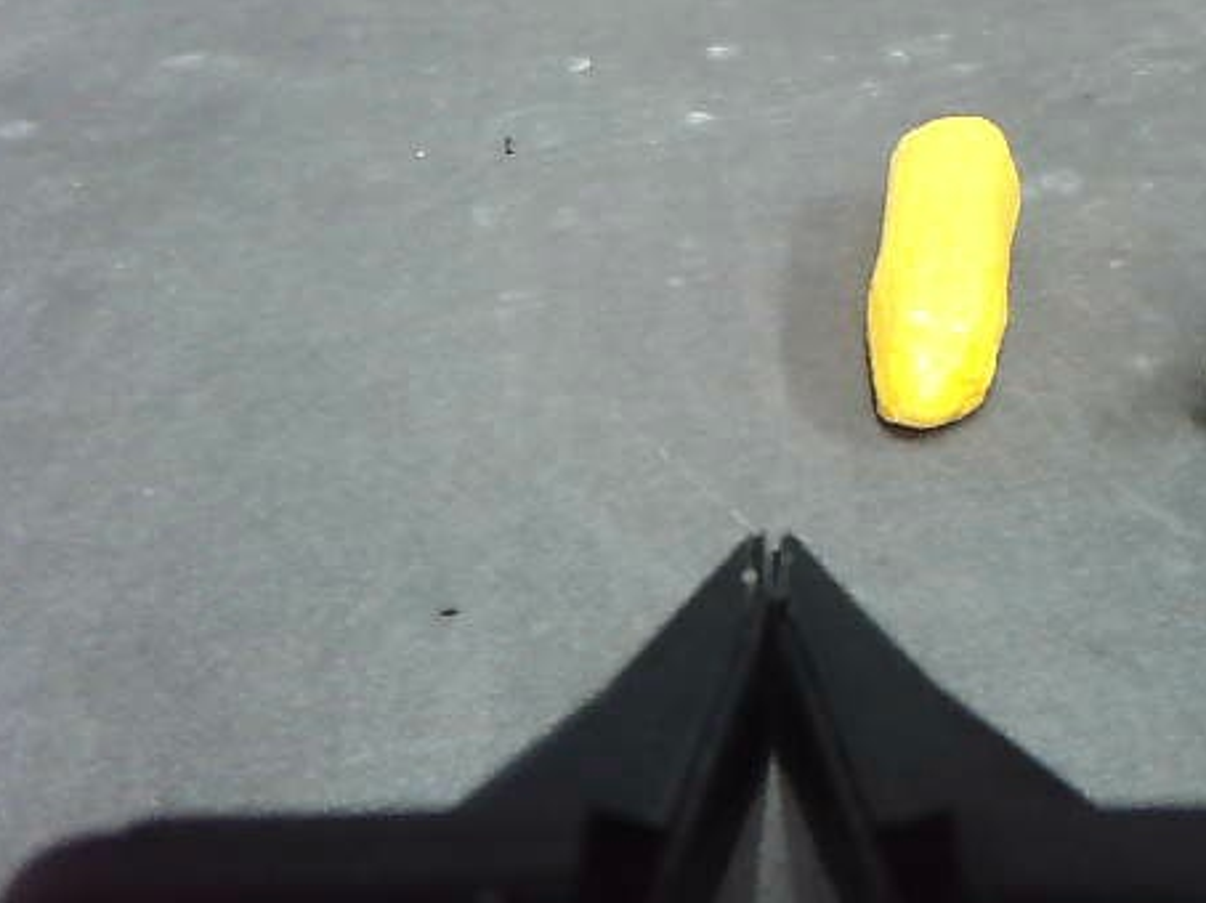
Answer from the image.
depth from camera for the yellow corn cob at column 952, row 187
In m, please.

Approximately 0.351 metres

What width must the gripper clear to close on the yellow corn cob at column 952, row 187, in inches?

Approximately 1.4 inches

